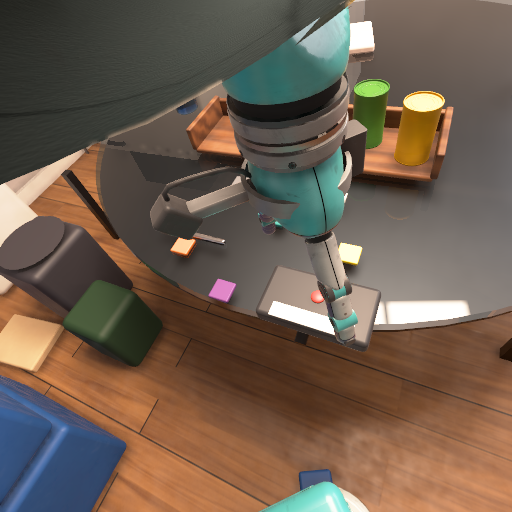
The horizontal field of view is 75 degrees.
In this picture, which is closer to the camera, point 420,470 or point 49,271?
point 420,470

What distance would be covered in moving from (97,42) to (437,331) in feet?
4.656

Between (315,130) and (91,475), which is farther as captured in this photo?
(91,475)

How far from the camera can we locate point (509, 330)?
1.191 meters

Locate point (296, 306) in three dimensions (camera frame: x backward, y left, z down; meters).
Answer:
(-0.521, -0.064, 0.080)

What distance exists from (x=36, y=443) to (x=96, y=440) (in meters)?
0.198

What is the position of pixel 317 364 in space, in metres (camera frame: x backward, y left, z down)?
(-1.243, -0.231, 0.408)

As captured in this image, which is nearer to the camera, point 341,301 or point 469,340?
point 341,301

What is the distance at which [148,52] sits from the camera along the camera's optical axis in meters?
0.035

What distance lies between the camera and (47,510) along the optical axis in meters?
0.912

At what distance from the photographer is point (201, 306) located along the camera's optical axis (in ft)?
4.884

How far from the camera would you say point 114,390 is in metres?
1.327

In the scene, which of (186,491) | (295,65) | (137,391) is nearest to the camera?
(295,65)

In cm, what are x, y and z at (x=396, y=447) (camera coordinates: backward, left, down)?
(-104.5, -44.4, 60.6)

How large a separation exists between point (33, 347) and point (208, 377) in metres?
0.830

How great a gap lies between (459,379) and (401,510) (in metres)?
0.451

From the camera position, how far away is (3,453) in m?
0.789

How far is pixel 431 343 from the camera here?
3.981 ft

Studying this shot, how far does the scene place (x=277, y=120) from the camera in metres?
0.148

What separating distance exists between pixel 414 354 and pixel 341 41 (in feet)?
4.189

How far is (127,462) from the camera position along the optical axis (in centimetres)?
116.1

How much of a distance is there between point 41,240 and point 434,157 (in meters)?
1.305

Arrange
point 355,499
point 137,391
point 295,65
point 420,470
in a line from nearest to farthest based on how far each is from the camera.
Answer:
point 295,65, point 355,499, point 420,470, point 137,391
